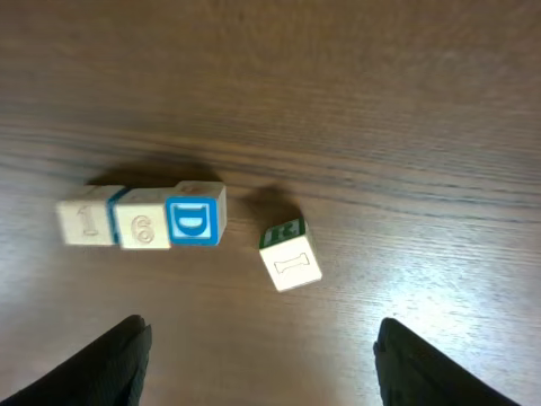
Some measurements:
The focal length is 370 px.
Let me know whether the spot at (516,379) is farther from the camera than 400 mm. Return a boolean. False
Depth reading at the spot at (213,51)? Approximately 205 mm.
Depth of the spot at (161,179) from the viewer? Approximately 234 mm.
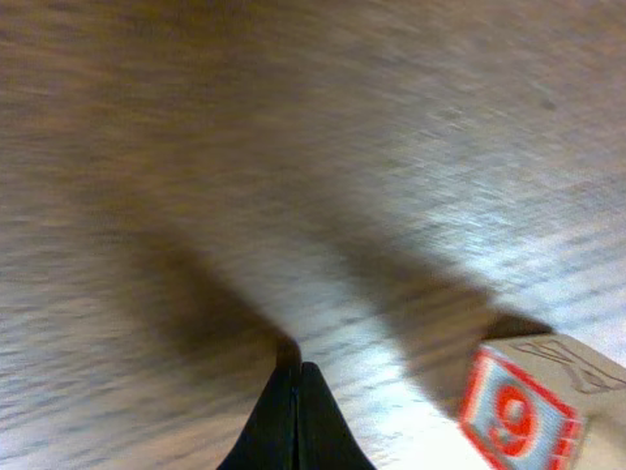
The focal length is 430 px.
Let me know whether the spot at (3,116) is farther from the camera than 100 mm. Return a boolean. False
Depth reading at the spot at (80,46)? Approximately 63 mm.
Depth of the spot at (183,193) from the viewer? Approximately 76 mm.
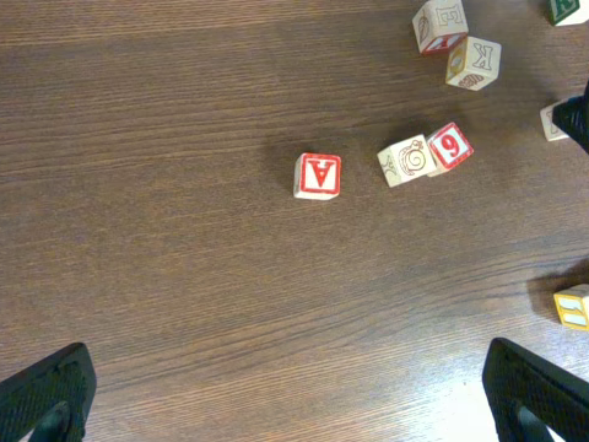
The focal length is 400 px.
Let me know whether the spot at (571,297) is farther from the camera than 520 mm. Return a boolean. False
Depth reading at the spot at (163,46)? Approximately 315 mm.
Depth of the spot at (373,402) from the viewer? Approximately 322 mm.
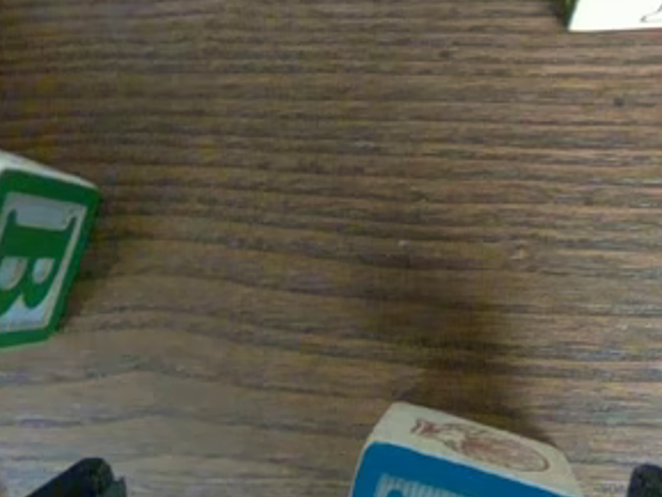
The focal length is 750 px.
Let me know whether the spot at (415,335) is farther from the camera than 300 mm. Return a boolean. False
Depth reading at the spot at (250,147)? Approximately 134 mm.
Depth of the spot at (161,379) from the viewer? Approximately 135 mm.
